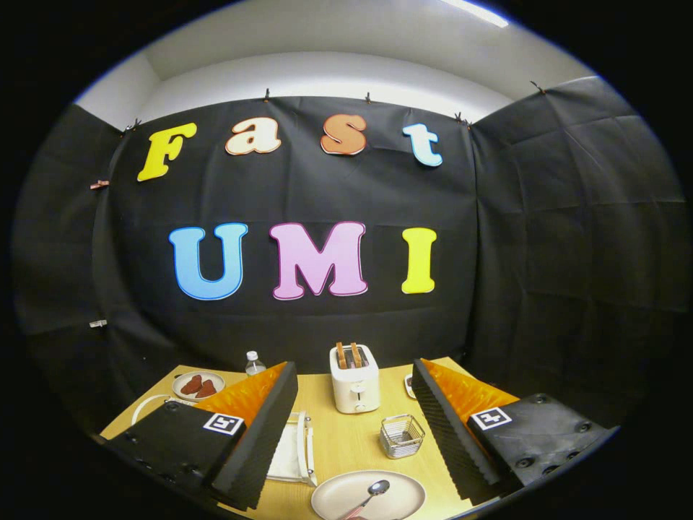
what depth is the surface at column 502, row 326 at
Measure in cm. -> 84.7 centimeters
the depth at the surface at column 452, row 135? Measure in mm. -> 946 millimeters
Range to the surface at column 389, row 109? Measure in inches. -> 34.6 inches
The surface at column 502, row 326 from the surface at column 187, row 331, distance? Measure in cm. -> 132.8 centimeters
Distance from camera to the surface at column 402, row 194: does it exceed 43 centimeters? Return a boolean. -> true
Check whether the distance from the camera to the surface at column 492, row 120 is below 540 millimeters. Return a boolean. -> false
